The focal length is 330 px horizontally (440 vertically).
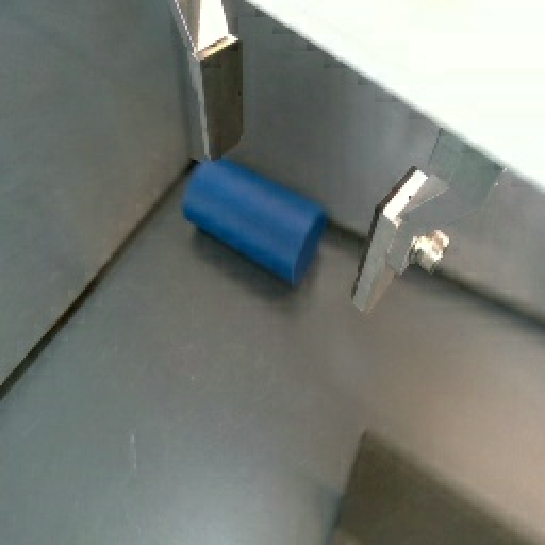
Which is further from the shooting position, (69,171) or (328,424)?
(69,171)

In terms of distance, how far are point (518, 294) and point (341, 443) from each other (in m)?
0.143

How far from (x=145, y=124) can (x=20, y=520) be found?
22.4cm

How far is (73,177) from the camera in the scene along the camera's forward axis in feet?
0.801

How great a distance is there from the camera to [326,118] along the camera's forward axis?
0.860 ft

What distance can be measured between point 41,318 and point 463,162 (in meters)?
0.250

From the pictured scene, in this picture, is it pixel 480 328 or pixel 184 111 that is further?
pixel 184 111

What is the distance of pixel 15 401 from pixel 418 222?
9.63 inches

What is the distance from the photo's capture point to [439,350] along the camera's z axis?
8.57 inches

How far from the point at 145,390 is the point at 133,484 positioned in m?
0.042

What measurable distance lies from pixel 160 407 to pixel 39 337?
0.309ft

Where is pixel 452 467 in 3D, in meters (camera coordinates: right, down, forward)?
(0.103, 0.080, 0.183)

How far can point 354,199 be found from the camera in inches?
10.08

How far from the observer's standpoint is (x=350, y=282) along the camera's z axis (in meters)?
0.247

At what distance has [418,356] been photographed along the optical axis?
216 millimetres

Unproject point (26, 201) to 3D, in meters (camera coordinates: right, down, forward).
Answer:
(-0.163, -0.038, 0.224)

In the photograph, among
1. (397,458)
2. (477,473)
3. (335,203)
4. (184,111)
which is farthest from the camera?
(184,111)

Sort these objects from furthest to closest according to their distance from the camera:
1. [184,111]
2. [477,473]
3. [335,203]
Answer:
1. [184,111]
2. [335,203]
3. [477,473]

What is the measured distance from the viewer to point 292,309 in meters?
0.237

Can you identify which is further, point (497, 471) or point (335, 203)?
point (335, 203)

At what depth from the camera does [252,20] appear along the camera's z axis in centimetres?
28.2

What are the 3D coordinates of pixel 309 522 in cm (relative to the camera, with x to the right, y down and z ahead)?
(2.3, 9.7, 17.3)

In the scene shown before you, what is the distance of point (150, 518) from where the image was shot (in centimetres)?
17.6
